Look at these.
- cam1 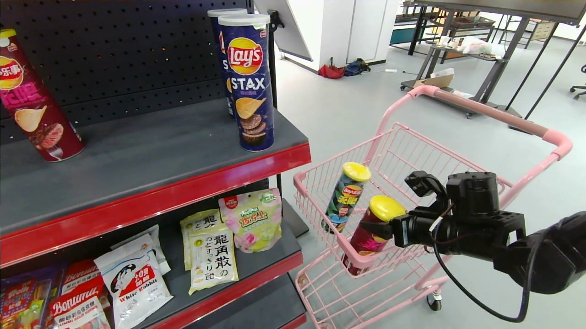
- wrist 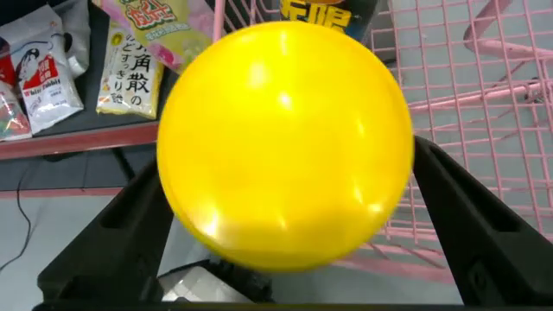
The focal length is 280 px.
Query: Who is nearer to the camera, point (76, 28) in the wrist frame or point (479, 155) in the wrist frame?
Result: Point (76, 28) in the wrist frame
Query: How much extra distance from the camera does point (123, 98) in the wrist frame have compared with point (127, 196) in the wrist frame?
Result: 0.400 m
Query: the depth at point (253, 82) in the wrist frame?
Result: 0.078 m
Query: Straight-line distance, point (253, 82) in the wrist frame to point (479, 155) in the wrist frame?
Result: 0.870 m
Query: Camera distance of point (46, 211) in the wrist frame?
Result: 1.171 m
